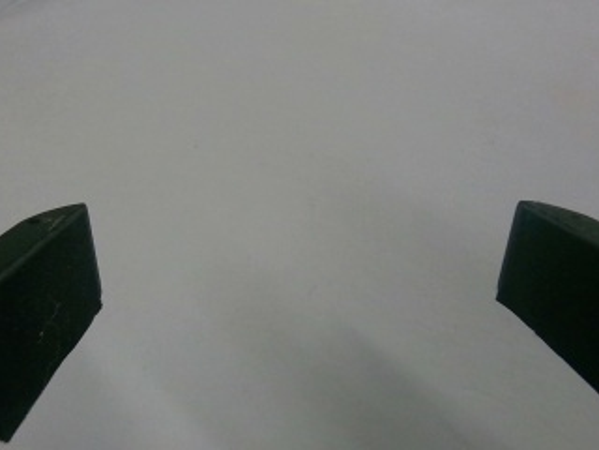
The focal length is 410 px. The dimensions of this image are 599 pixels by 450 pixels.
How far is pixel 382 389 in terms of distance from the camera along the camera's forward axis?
0.438ft

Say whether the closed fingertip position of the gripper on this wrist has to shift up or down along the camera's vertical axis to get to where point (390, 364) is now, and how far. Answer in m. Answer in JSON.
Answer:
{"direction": "down", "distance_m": 0.038}

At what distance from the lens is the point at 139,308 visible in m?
0.152

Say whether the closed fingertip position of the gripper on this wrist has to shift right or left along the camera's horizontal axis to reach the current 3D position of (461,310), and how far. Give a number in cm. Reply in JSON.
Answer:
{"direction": "right", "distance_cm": 5.8}

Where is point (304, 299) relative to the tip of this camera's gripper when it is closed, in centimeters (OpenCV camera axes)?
(0.1, 1.9, 4.1)

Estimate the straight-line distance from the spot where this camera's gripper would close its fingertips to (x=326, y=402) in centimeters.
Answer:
5.2

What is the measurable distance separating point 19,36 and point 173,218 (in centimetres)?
24.0

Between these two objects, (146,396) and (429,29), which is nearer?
(146,396)

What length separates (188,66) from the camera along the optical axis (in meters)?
0.254

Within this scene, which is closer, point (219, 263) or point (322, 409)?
point (322, 409)

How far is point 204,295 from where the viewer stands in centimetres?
15.5

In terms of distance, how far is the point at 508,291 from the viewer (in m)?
0.093

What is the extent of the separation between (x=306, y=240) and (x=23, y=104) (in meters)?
0.202

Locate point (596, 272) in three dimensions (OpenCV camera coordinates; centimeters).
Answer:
(5.1, 0.8, 7.4)

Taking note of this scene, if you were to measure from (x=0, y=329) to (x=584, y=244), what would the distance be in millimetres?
98

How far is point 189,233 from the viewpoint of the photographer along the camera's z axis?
0.569ft

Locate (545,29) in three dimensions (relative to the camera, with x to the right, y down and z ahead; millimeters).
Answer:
(154, -123, 266)

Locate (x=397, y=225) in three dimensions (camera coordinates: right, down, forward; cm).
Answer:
(4.1, 0.0, 17.5)

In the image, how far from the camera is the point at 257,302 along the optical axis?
153 mm

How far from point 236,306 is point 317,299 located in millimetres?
30

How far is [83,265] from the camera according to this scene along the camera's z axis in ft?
0.265

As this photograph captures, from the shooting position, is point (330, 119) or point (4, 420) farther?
point (330, 119)

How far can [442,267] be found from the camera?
0.162 m

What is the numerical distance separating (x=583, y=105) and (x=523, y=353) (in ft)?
0.478

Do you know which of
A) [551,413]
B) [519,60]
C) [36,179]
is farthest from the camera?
[519,60]

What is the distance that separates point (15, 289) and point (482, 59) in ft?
0.867

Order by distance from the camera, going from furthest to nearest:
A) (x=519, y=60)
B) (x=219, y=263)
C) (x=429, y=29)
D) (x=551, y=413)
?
(x=429, y=29), (x=519, y=60), (x=219, y=263), (x=551, y=413)
